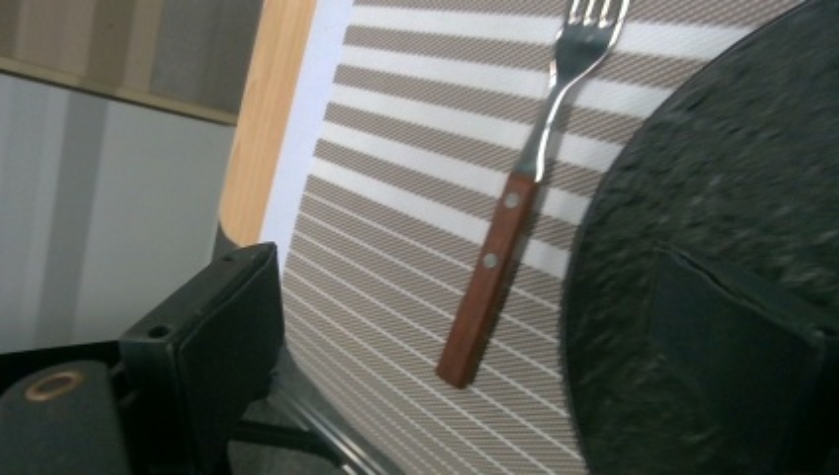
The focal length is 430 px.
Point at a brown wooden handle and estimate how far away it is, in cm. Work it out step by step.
Position in the image: (481, 301)
Opposite edges: (451, 385), (528, 177)
Span in the image = √((528 − 451)² + (385 − 177)²) = 222 px
Actual span ≈ 9.8 cm
Depth = focal length × actual span ÷ span in the image = 430 × 9.8 ÷ 222 = 19.0 cm
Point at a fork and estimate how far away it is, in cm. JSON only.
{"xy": [590, 32], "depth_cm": 17.0}
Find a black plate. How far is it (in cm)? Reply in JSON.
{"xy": [721, 183], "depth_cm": 13.0}
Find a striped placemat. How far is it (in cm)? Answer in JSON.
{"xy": [442, 76], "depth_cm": 21.1}
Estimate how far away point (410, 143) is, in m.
0.22
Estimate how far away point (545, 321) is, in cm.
17.9
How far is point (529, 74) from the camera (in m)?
0.18
